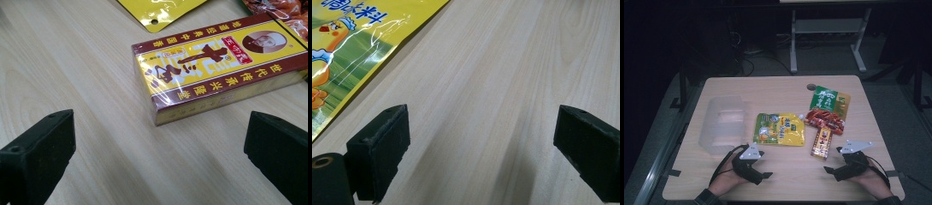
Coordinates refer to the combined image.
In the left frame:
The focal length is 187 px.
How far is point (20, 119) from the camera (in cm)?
13.9
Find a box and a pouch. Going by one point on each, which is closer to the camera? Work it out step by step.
Box: at (220, 64), depth ≈ 12.4 cm
Pouch: at (161, 11), depth ≈ 18.4 cm
Compare the depths: 12.4 < 18.4
Answer: box
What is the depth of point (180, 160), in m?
0.117
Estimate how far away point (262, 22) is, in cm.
14.2
